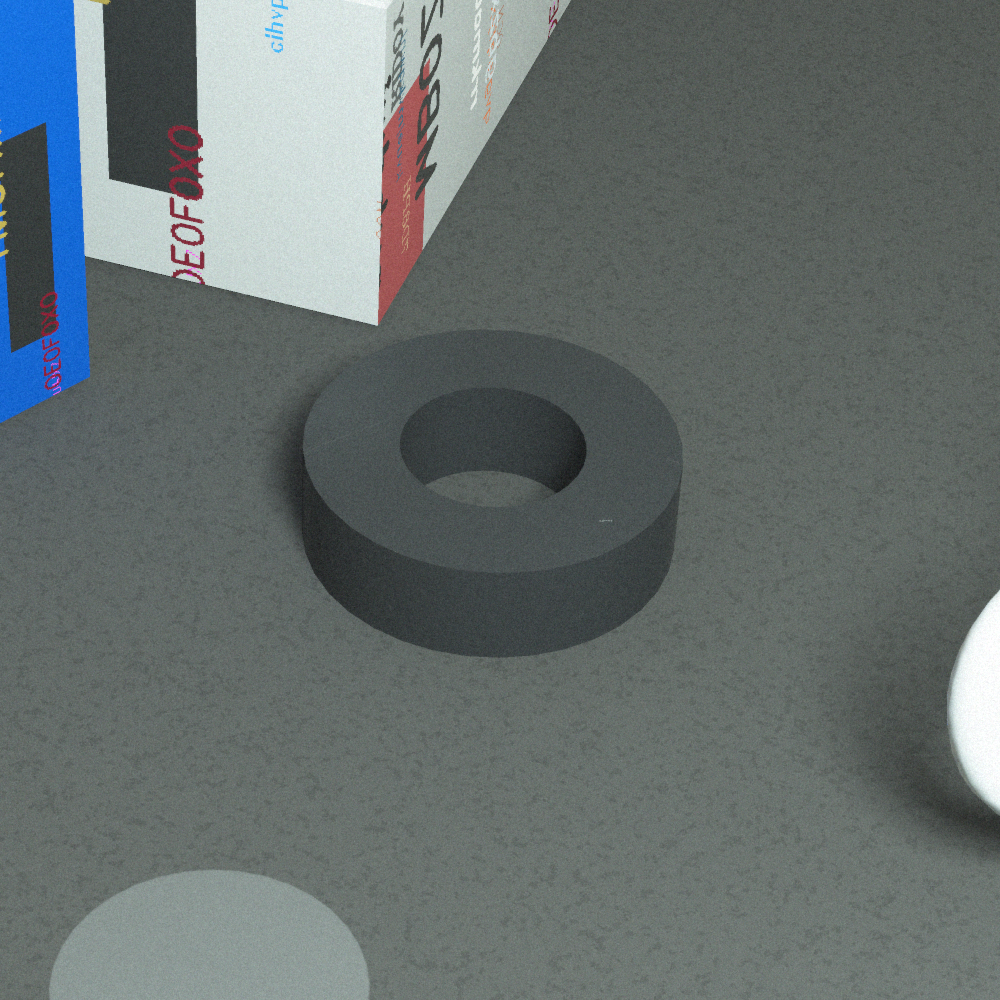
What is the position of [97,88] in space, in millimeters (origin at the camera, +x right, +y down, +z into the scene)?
(-74, -75, 607)

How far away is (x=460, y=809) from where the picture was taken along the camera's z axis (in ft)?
1.73

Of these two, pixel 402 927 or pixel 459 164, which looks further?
pixel 459 164

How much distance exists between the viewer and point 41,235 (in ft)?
1.89

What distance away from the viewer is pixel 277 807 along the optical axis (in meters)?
0.53

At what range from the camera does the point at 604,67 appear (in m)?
0.69

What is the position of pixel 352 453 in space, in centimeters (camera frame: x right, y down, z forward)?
(-2.5, -0.8, 56.4)

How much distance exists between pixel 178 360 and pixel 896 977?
188 mm

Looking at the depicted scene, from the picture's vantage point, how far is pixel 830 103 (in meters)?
0.69

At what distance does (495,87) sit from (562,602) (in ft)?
0.50

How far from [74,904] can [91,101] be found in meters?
0.17

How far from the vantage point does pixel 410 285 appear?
632mm

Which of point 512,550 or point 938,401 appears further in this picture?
point 938,401

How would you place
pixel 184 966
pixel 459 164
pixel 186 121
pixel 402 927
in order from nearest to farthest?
pixel 184 966 → pixel 402 927 → pixel 186 121 → pixel 459 164

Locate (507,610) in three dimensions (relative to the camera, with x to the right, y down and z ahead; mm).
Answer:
(1, 18, 548)

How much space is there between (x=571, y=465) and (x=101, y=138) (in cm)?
11.1

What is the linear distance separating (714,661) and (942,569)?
0.158 ft

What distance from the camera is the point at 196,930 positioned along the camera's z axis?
31.7 cm

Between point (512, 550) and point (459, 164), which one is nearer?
point (512, 550)

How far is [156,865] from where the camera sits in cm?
51.6

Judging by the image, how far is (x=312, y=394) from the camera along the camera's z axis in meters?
0.61

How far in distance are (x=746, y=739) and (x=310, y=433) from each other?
0.09m

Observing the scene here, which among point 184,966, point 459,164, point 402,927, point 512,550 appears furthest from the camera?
point 459,164
